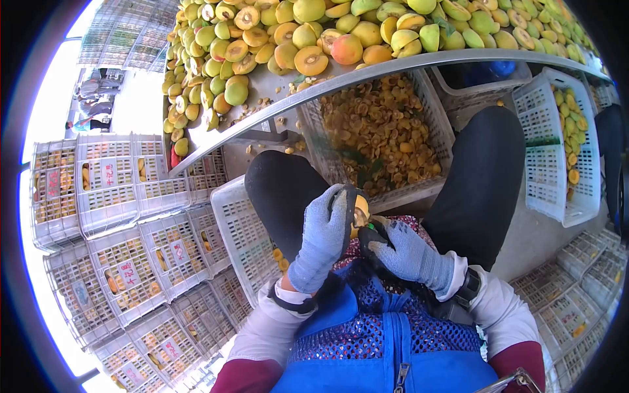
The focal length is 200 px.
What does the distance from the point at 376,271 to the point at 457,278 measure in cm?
11.8

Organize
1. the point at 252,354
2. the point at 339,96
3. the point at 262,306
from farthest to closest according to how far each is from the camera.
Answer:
the point at 339,96, the point at 262,306, the point at 252,354

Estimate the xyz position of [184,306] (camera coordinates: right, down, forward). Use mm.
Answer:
(-654, 486, 644)

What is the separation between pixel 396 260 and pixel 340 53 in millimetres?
353

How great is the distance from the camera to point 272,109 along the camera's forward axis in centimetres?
34.4

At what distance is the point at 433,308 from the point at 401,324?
3.46 inches

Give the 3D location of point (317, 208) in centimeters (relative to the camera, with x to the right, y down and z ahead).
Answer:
(-1.5, 1.1, 25.6)

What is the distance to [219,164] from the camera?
3.143 feet

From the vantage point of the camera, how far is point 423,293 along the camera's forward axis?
0.253 meters

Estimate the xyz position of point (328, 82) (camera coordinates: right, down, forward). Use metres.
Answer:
(0.000, -0.199, 0.301)

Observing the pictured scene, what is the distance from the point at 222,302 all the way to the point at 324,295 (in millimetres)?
864

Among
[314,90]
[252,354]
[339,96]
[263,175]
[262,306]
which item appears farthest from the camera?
[339,96]

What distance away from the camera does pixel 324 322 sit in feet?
0.839

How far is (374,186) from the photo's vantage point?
68.6cm

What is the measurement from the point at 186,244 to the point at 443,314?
3.143 ft

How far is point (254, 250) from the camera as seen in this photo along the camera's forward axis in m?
0.838

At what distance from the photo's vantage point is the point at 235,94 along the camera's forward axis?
0.376m

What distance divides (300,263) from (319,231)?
0.183ft

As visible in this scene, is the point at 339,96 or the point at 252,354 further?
the point at 339,96

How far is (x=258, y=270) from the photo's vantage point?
815 mm

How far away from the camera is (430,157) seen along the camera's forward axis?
0.603 m

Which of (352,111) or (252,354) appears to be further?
(352,111)

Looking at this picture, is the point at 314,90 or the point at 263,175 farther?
the point at 263,175
